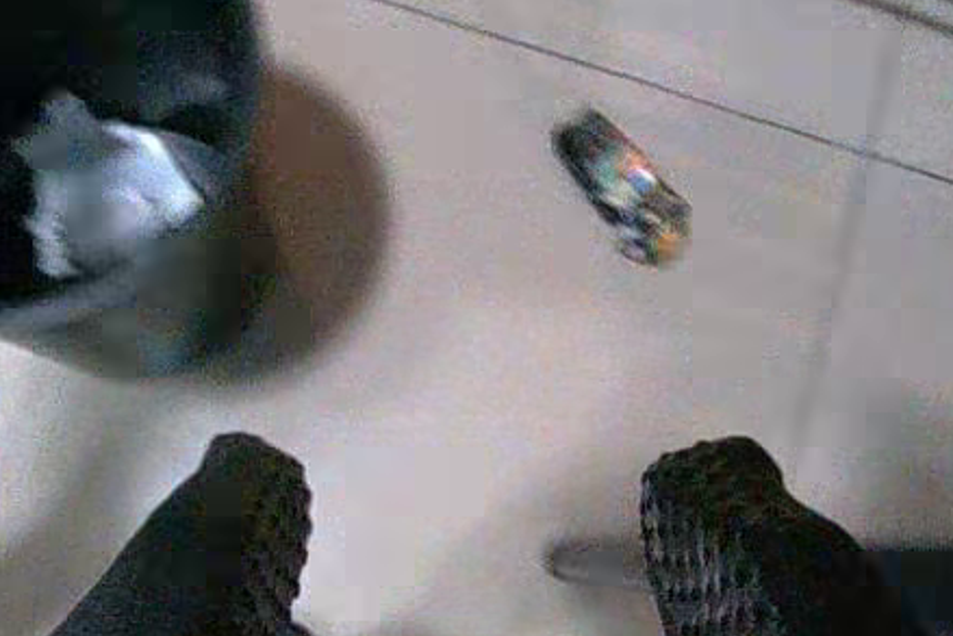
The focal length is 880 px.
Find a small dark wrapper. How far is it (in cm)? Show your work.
Location: (624, 189)
Opposite edges: (578, 114), (674, 257)
Size in the image = sqrt((674 - 578)^2 + (257 - 114)^2) = 172 px
True size ≈ 12.9 cm
Distance from the camera = focal length * true size / size in the image = 880 * 12.9 / 172 = 66.0 cm
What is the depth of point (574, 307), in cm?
64.4
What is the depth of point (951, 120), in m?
0.67
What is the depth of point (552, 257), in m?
0.65
